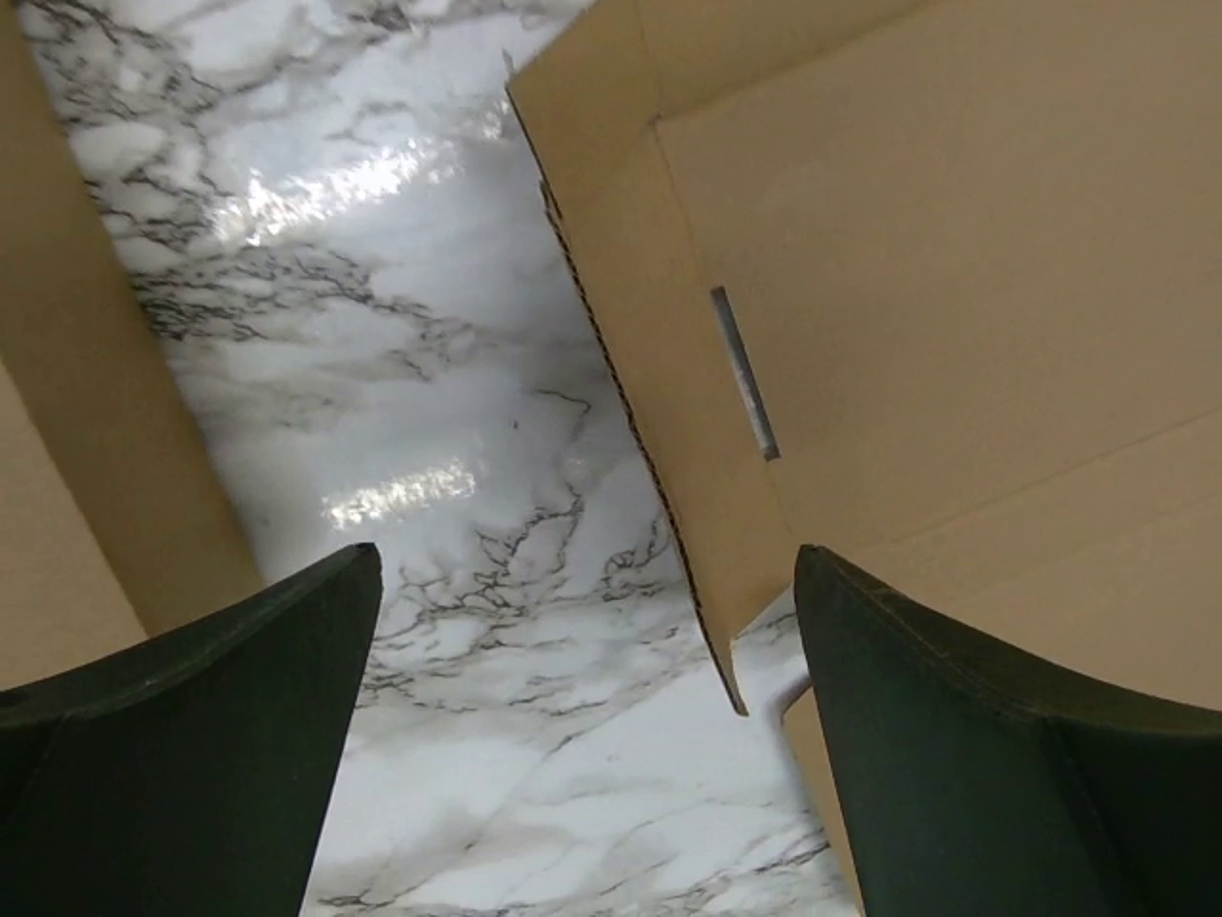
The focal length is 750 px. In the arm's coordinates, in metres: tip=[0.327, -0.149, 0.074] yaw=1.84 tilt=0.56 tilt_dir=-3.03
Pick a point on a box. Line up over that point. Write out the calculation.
Box: pixel (121, 535)
Spot straight below the gripper: (571, 470)
Error right in the image ≈ -0.093 m
Error up in the image ≈ 0.005 m (as if seen from straight overhead; perspective puts the point's pixel below the landing spot)
Image right, in the arm's axes = (cos(yaw), sin(yaw)) = (cos(1.84), sin(1.84)) = (-0.266, 0.964)
Image up, in the arm's axes = (-sin(yaw), cos(yaw)) = (-0.964, -0.266)
Move = error right × image right + error up × image up = -0.093 × (-0.266, 0.964) + 0.005 × (-0.964, -0.266) = (0.020, -0.091) m
New position = tip + move = (0.327, -0.149) + (0.020, -0.091) = (0.347, -0.240) m
Length of the move = √(0.020² + (-0.091)²) = 0.093 m
Lined up before moving (within 0.02 m)? 0.093 ≥ 0.02, so no
